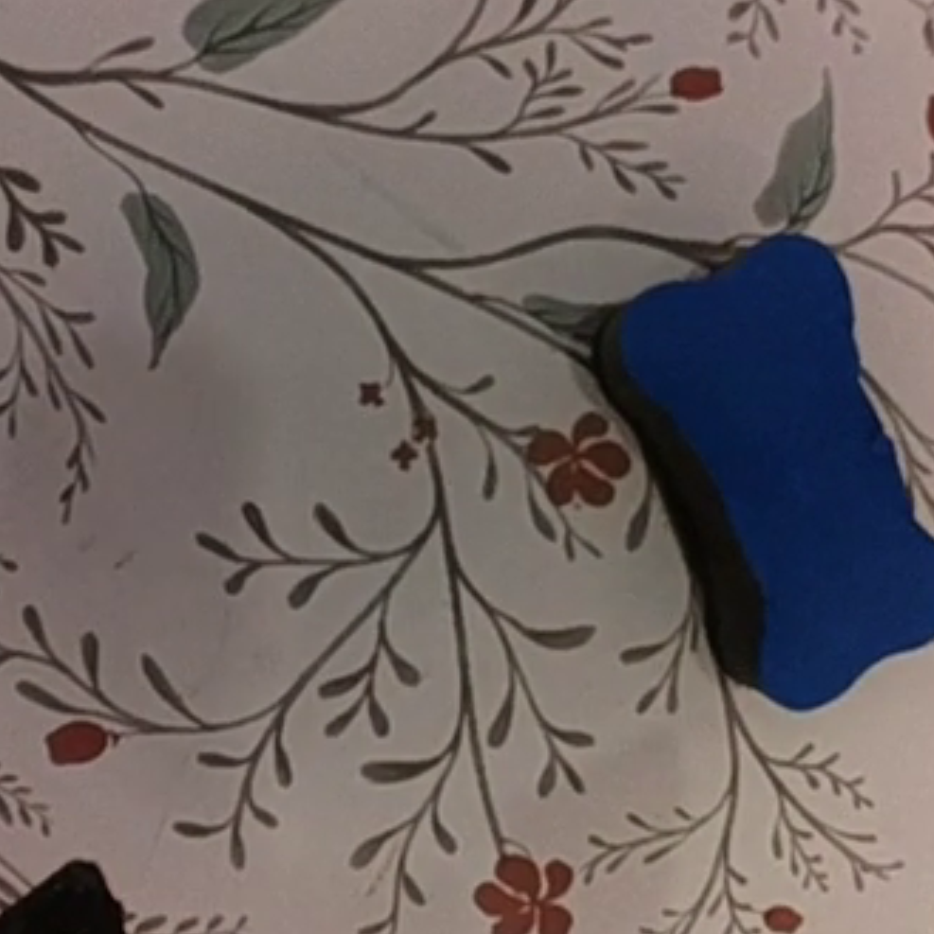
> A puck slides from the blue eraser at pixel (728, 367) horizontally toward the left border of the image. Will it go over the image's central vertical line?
yes
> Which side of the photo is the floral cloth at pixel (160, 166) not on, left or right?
right
